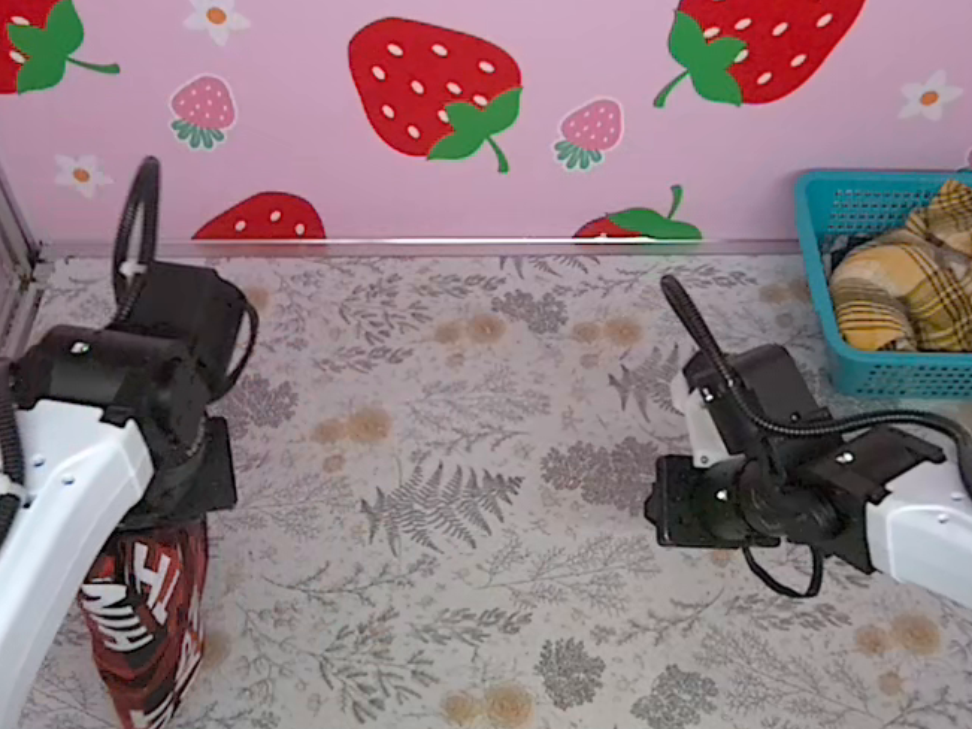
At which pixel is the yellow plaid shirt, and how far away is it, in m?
(968, 275), 1.076 m
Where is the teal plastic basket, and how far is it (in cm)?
(926, 277), 106.1 cm
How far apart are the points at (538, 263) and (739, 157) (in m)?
0.247
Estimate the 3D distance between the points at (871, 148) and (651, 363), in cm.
34.2
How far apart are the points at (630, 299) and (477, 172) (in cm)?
21.8
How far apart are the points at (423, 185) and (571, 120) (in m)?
0.178
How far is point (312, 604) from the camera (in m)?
0.966
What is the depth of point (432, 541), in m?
1.001
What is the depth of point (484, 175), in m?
1.181
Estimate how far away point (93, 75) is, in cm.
109.3
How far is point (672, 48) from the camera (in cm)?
108.3
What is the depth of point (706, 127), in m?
1.149
